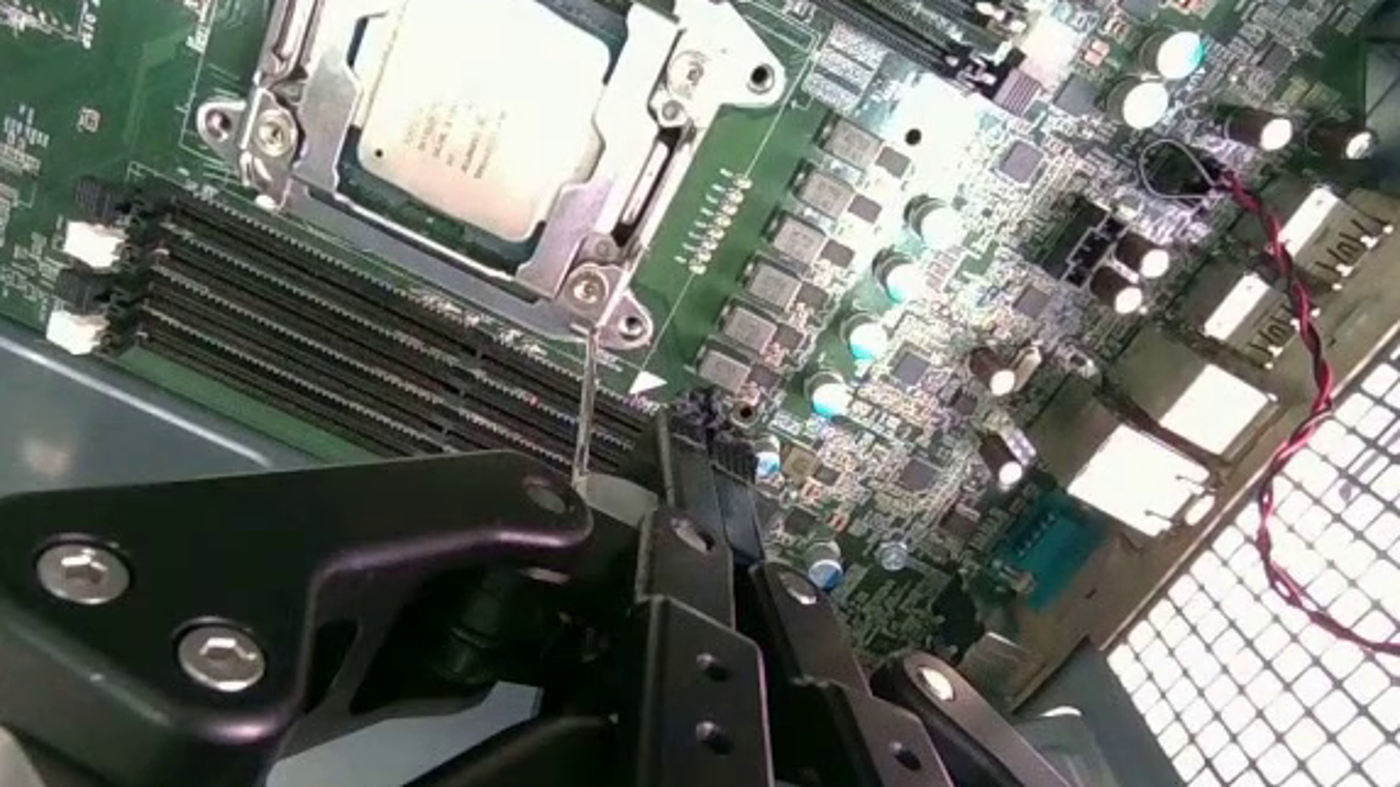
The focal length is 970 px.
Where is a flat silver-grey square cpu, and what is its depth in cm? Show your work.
Location: (477, 96)
Edges: (429, 207), (539, 3)
Apparent size = sqrt((539 - 429)**2 + (207 - 3)**2) = 232 px
True size ~ 4.3 cm
Distance from the camera = focal length * true size / apparent size = 970 * 4.3 / 232 = 18.0 cm
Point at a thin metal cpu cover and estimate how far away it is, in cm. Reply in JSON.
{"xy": [624, 204], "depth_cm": 19.4}
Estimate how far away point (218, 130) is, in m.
0.198
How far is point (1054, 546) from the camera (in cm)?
22.2
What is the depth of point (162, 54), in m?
0.190
